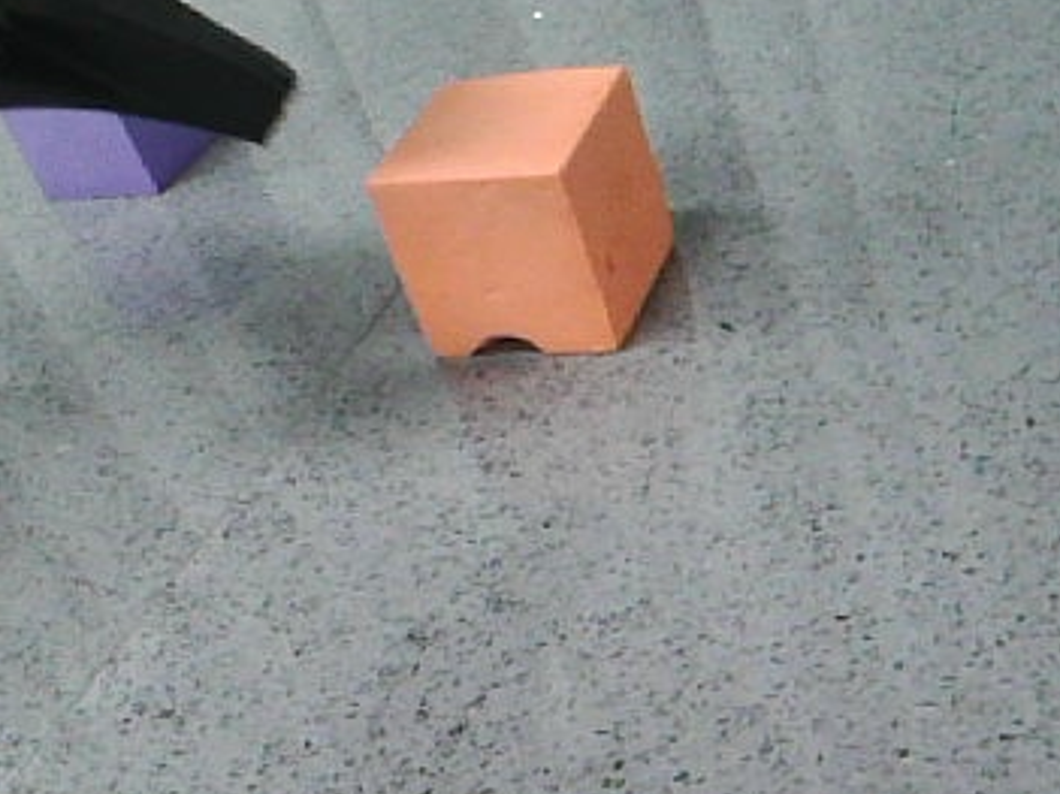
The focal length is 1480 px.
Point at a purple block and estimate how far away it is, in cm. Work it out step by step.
Pixel: (86, 152)
Opposite edges: (25, 153), (200, 153)
Span in pixels = 200 - 25 = 175 px
Real span: about 7.0 cm
Depth = focal length * real span / span in pixels = 1480 * 7.0 / 175 = 59.2 cm
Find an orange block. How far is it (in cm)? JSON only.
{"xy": [520, 191], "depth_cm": 40.2}
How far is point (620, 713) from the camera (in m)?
0.329
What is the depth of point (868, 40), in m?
0.539
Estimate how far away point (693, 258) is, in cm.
46.1
